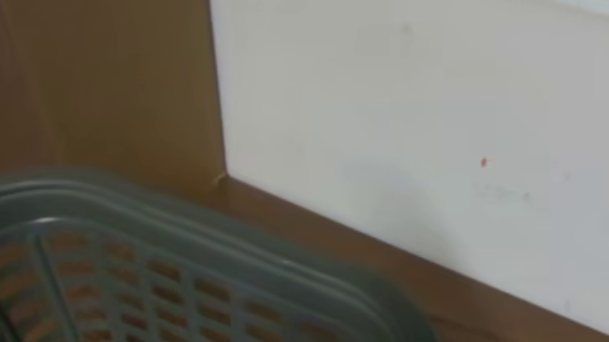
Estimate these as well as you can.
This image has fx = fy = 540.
Please report the distance between the lens and the grey slatted basket at (191,302). Measure in mm. Answer in a sentence. That's 350 millimetres.
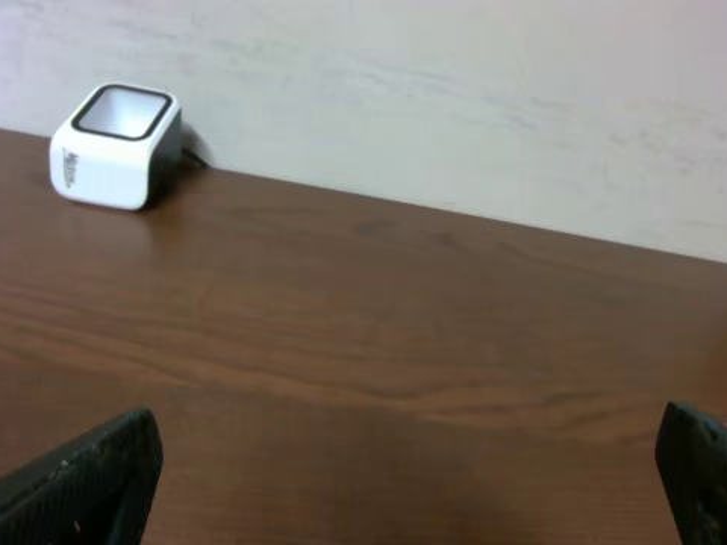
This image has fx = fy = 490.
Please report the distance between the lens and the scanner at (114,146). Measure in mm. Answer in a sentence. That's 462 millimetres.
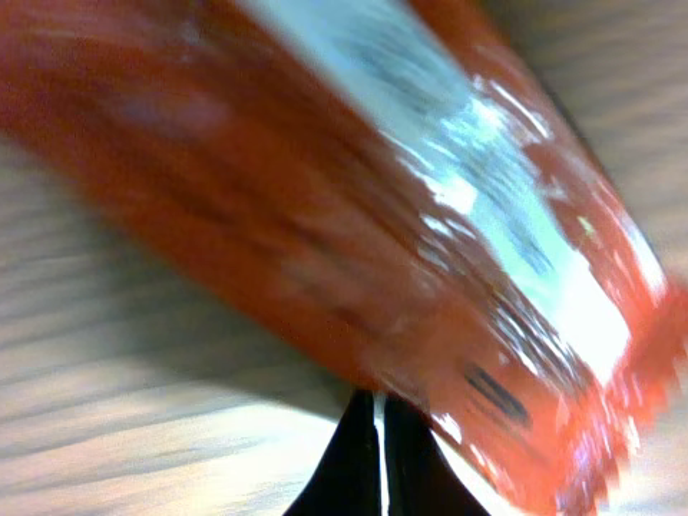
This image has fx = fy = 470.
Please report the distance between the lens and the orange foil packet at (346,215). Measure in mm. Answer in a sentence. That's 80 millimetres.
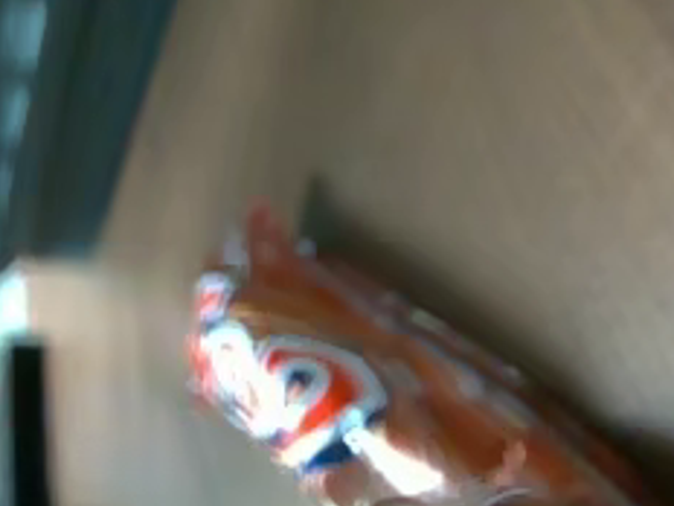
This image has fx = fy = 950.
Please report the distance between the lens and the orange candy bar at (393,455). Measure in mm. Answer in a sentence. That's 123 millimetres.
